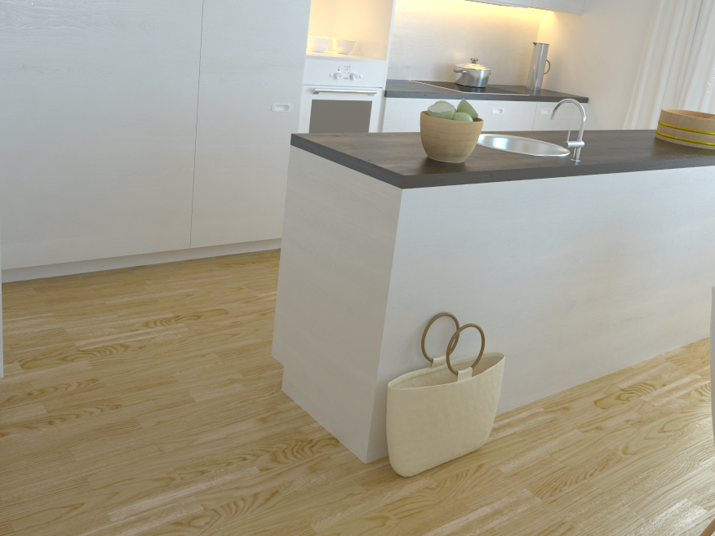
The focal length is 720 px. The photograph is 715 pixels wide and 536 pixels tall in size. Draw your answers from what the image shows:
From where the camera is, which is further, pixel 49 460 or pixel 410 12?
pixel 410 12

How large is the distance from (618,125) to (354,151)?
11.7 ft

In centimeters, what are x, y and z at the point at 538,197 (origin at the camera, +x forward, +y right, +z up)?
(245, 62, 24)

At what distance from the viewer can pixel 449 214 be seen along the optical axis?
221 cm

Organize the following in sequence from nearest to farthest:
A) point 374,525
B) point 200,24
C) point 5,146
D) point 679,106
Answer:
point 374,525 → point 5,146 → point 200,24 → point 679,106

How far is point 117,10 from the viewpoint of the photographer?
312cm

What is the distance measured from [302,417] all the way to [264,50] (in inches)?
77.1

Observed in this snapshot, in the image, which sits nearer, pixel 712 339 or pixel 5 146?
pixel 712 339

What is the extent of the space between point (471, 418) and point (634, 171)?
1175 millimetres

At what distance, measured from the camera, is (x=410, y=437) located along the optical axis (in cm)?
224

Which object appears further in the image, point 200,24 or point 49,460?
point 200,24

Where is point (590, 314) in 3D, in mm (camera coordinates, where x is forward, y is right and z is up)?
(2912, 935, -185)

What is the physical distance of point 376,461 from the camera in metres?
2.38

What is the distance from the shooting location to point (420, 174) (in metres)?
2.08

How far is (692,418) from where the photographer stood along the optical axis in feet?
9.47

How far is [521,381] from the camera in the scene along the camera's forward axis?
2.76 metres

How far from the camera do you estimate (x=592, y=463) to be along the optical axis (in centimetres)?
251

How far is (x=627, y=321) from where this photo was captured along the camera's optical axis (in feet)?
10.2

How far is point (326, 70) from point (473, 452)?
229 cm

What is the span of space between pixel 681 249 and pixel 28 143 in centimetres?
290

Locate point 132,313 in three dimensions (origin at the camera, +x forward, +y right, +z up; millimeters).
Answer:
(3190, -984, -198)

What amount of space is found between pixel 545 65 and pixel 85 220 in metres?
3.86

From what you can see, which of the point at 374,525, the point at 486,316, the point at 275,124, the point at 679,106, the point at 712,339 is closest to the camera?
the point at 712,339
